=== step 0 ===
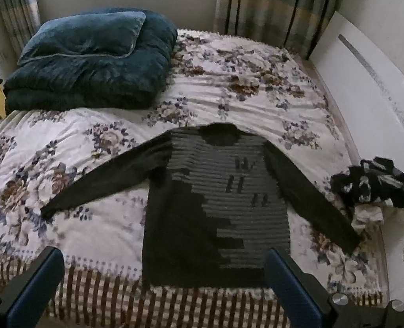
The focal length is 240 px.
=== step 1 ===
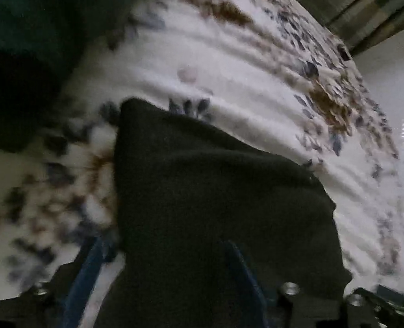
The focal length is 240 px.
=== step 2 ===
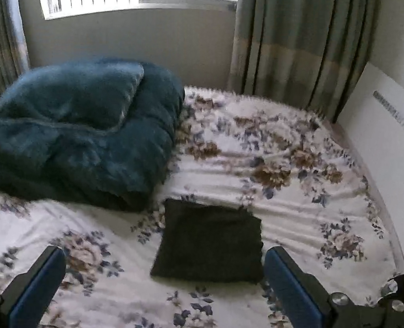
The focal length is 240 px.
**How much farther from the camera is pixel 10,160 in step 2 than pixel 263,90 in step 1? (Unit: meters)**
0.362m

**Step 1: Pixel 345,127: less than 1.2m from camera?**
yes

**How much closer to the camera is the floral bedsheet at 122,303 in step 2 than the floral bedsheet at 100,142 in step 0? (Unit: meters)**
0.511m

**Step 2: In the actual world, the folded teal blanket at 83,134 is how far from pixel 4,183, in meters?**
0.386m

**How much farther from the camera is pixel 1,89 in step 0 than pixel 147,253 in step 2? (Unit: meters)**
0.863m

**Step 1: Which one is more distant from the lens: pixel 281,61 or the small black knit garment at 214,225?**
pixel 281,61

